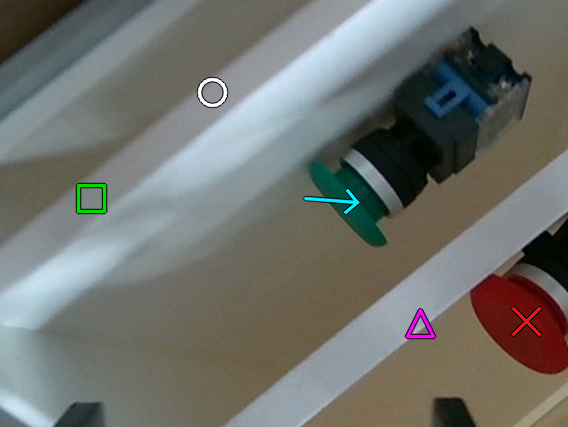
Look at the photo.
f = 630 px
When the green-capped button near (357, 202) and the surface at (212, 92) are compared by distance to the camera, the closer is the surface at (212, 92).
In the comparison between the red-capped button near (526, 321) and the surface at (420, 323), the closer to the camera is the surface at (420, 323).
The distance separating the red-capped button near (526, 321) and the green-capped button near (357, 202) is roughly 6.4 cm.
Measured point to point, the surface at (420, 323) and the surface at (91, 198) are 9.1 cm apart.
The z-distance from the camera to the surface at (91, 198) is 16.9 cm.
